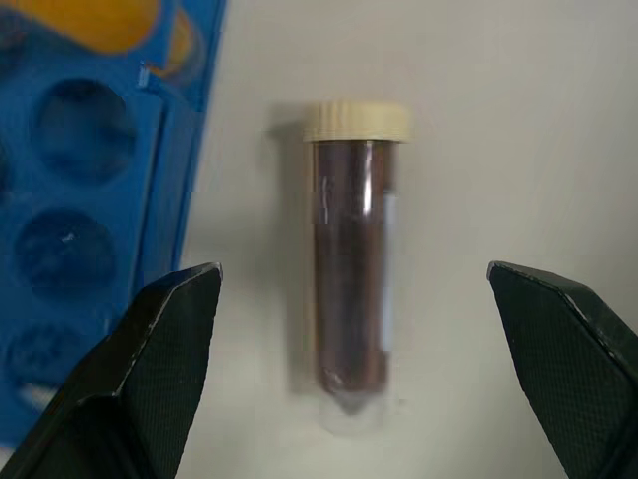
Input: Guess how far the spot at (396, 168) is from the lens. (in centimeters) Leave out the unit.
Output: 15.1
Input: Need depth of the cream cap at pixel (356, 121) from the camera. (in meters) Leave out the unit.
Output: 0.127
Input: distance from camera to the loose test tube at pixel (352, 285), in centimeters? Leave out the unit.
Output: 13.8
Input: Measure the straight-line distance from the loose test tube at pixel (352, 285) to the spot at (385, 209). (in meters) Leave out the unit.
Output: 0.029
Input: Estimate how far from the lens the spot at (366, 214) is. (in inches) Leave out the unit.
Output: 5.3
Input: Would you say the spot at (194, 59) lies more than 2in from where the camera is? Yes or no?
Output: Yes.
